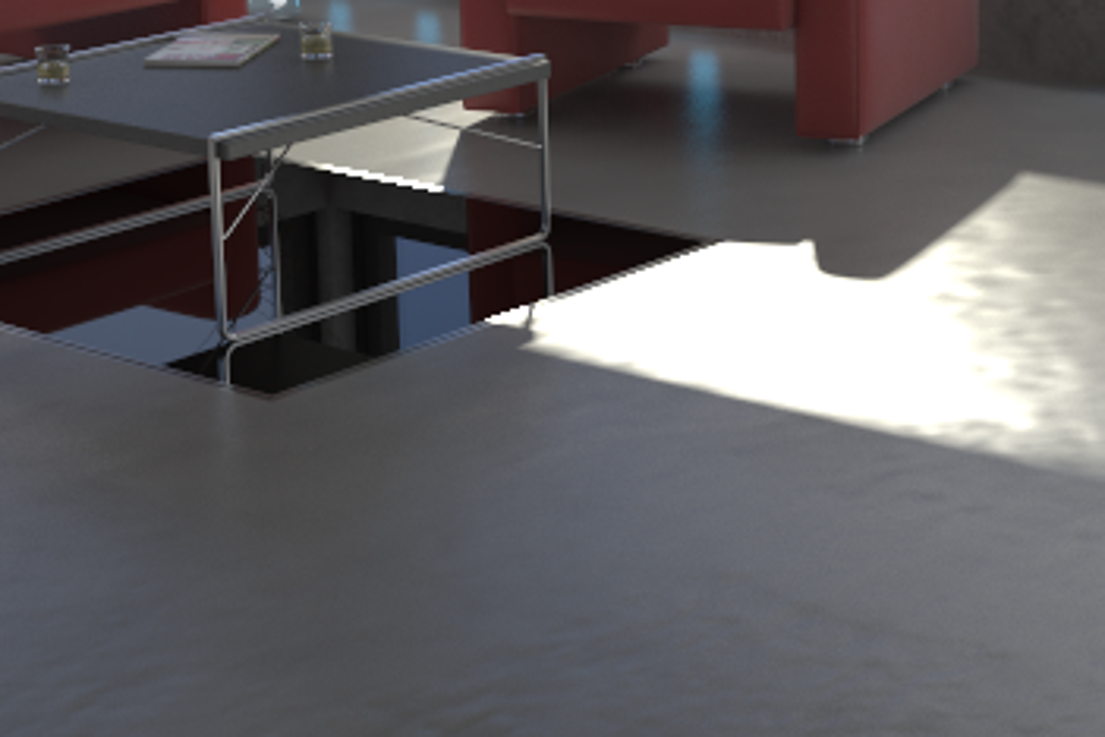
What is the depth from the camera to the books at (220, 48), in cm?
657.6
